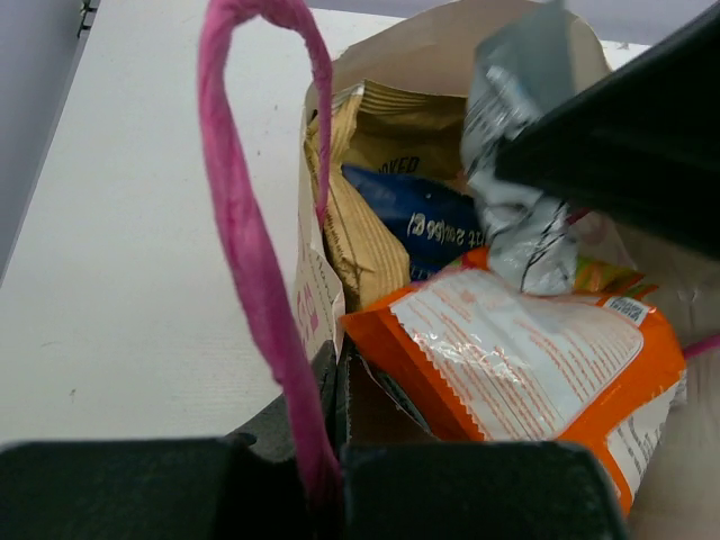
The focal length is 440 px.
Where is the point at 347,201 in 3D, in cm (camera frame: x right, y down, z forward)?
(-0.7, -2.4, 14.9)

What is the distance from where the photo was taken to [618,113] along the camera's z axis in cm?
12.6

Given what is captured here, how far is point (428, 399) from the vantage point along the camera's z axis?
11.8 cm

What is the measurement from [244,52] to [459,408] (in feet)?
1.666

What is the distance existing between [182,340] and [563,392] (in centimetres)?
33.2

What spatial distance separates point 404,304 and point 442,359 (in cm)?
1.9

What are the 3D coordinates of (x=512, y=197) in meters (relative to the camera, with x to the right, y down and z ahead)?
(0.052, -0.027, 0.156)

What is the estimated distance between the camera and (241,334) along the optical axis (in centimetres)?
38.3

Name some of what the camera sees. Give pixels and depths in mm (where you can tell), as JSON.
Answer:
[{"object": "dark blue bag", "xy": [422, 225], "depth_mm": 183}, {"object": "orange pack", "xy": [529, 360], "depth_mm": 125}, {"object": "pink cord handle", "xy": [242, 225]}, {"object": "tan chip bag", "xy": [371, 225], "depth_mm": 147}]

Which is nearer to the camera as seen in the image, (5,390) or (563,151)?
(563,151)

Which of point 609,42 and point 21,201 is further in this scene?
point 609,42

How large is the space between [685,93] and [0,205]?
516mm

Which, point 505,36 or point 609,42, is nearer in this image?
point 505,36

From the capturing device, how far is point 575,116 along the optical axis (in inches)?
5.23

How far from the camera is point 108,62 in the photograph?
476 millimetres

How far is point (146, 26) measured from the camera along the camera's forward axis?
49.9 cm

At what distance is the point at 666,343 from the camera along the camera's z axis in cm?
14.1

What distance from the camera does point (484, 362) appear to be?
4.74 inches
